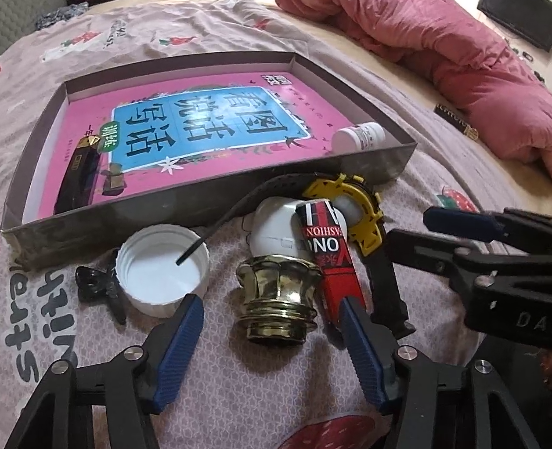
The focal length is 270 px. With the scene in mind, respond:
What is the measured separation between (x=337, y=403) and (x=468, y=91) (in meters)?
0.601

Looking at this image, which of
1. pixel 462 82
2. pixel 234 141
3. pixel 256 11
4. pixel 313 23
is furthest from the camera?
pixel 313 23

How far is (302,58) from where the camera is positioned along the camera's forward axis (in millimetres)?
306

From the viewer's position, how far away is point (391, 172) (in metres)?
0.214

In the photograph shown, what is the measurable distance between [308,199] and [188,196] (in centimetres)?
7.7

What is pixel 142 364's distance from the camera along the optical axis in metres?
0.068

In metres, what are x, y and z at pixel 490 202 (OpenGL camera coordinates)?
(0.267, 0.028, -0.260)

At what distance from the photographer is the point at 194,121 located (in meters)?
0.216

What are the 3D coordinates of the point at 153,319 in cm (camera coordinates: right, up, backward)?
(-6.1, -4.7, -11.9)

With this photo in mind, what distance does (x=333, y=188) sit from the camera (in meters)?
0.169

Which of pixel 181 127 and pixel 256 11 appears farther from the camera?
pixel 256 11

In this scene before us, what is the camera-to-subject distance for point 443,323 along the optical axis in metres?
0.148

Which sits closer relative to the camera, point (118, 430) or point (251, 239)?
point (118, 430)

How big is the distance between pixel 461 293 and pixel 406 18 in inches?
27.68

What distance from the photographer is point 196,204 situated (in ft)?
0.471

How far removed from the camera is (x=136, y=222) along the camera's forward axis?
0.436 feet

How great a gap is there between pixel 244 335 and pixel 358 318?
0.059 meters

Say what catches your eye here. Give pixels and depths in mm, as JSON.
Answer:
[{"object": "pink book", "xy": [207, 125], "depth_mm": 215}, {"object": "white screw cap", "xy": [164, 268], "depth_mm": 131}, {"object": "black hair clip", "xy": [98, 286], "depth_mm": 113}, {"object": "brass knob", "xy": [278, 301], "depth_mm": 109}, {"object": "white case", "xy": [278, 230], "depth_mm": 152}, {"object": "shallow grey box", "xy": [199, 208], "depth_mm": 147}]
